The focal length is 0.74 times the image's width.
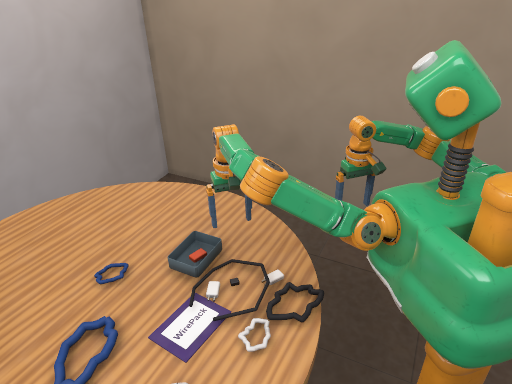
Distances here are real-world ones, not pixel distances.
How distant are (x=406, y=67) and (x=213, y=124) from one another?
1344mm

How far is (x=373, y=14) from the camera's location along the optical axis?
1.96 metres

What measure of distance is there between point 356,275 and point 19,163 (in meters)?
1.93

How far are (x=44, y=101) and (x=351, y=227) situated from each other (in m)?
1.98

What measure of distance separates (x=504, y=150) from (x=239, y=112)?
157.9 centimetres

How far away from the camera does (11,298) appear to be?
1.08 meters

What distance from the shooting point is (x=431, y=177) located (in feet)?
7.32

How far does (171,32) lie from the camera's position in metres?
2.54

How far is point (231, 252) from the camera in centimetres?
122.8

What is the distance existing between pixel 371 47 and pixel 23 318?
195.6 cm

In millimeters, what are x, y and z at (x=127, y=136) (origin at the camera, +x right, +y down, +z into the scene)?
(-910, -393, 2689)

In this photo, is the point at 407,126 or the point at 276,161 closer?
the point at 407,126

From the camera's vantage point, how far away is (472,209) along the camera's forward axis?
70.7 centimetres

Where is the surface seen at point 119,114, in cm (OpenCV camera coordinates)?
(-92.6, -52.6, 257.7)

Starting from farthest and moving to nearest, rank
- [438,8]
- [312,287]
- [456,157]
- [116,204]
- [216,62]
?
[216,62] → [438,8] → [116,204] → [312,287] → [456,157]

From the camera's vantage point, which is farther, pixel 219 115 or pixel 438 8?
pixel 219 115

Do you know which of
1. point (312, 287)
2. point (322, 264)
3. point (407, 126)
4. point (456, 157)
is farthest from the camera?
point (322, 264)

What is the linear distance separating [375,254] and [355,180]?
5.545 feet

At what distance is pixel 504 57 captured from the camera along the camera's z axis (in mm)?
1800

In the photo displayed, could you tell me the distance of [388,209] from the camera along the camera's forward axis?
743 mm

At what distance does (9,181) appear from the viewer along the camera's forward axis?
199.0 cm

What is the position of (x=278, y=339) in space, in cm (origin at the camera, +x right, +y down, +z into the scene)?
(5.6, 36.6, 94.4)
